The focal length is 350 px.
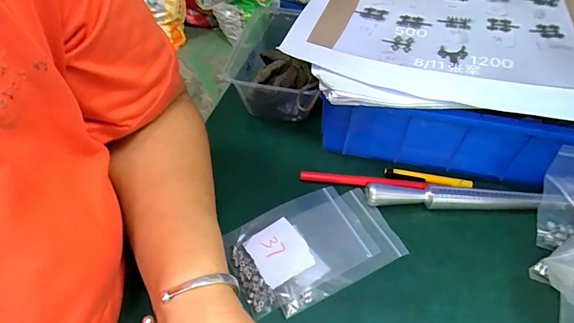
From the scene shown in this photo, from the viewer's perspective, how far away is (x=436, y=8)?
0.372m

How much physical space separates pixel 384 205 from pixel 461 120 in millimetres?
104

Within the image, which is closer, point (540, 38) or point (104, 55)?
point (104, 55)

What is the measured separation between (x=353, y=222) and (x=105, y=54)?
0.765ft

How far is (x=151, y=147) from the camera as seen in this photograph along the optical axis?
0.852 ft

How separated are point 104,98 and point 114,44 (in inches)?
1.22

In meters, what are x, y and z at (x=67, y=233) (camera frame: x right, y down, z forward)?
(-0.115, 0.038, 0.189)

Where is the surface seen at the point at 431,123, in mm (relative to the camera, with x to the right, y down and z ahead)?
(135, -36, 321)

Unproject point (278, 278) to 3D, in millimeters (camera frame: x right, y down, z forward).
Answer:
(-6, 95, 282)

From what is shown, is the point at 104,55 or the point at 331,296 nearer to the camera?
the point at 104,55

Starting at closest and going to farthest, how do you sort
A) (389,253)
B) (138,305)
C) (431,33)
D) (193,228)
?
(193,228), (138,305), (389,253), (431,33)

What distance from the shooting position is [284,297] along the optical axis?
27.6 cm

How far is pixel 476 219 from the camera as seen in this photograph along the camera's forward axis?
33.2 centimetres

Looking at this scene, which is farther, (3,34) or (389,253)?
(389,253)

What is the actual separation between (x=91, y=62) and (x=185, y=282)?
0.128 meters

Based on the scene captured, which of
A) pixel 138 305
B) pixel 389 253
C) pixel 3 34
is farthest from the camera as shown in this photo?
pixel 389 253

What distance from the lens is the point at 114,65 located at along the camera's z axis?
0.205 metres

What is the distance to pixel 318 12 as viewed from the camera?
1.567 ft

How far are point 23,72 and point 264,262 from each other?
20.5 centimetres

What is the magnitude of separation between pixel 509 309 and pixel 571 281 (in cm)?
8.4

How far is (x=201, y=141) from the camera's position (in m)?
0.287

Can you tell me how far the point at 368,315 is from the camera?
0.272 meters

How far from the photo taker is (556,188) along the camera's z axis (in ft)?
1.107
